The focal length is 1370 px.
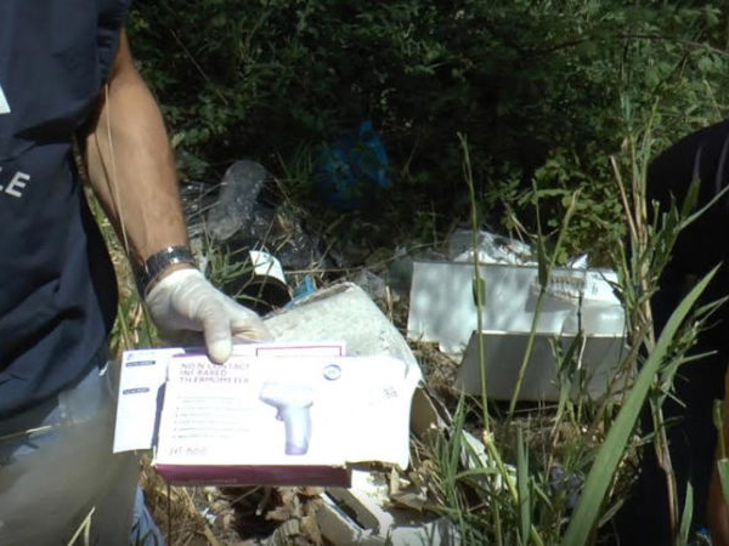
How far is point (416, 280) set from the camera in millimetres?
3659

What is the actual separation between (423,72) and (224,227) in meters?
0.79

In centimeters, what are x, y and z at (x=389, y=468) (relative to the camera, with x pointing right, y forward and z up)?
(5, 291, -41)

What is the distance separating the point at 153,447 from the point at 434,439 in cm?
113

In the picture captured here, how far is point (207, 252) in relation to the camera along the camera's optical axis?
365 cm

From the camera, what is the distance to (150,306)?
82.1 inches

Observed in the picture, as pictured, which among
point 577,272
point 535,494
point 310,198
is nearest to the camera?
point 535,494

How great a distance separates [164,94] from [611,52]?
144 cm

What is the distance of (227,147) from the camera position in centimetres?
438

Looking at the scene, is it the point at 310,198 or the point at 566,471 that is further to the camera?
the point at 310,198

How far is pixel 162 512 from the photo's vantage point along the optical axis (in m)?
2.84

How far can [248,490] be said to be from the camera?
10.1ft

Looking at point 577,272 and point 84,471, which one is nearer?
point 84,471

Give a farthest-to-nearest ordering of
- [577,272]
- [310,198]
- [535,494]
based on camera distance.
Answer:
[310,198] → [577,272] → [535,494]

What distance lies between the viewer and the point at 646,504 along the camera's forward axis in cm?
262

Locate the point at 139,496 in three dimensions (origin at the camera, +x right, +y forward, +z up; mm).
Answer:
(-399, 2427, -397)

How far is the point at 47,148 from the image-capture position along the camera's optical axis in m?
1.90

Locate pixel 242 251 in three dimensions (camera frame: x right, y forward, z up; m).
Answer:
(-0.34, 3.78, 0.06)

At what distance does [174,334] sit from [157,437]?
0.34 metres

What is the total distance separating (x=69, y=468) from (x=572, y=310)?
1682mm

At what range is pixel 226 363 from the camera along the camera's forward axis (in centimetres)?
182

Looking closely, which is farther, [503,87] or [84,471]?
[503,87]

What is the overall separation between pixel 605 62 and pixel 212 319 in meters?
2.62
